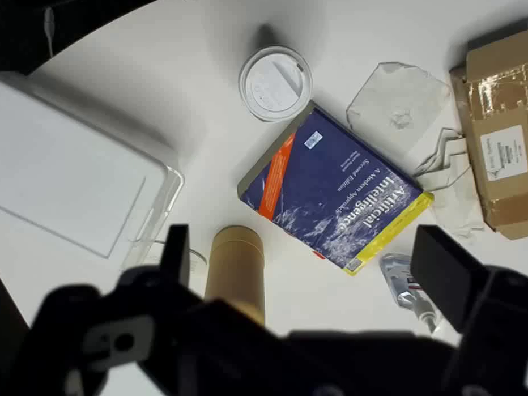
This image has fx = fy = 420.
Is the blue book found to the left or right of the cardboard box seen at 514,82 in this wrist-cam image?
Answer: left
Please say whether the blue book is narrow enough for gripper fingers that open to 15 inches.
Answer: yes
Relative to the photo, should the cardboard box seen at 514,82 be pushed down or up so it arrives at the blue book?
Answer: down
